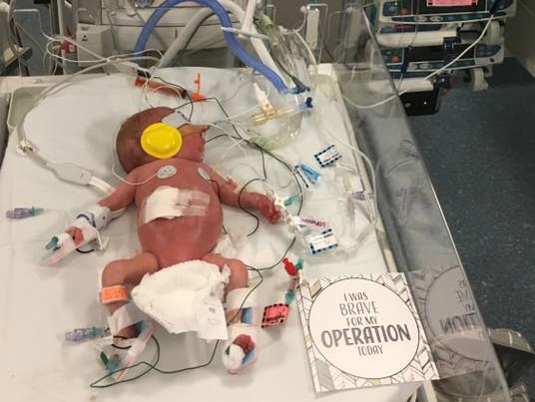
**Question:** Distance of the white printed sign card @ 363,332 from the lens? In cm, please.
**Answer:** ~121 cm

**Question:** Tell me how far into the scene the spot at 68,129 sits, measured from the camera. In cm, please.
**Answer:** ~143 cm

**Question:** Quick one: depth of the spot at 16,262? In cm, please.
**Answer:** ~125 cm

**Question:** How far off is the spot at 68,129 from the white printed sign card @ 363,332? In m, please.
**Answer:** ~0.55 m

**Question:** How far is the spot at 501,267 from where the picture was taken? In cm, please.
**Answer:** ~177 cm

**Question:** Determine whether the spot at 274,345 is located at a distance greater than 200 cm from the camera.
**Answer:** No

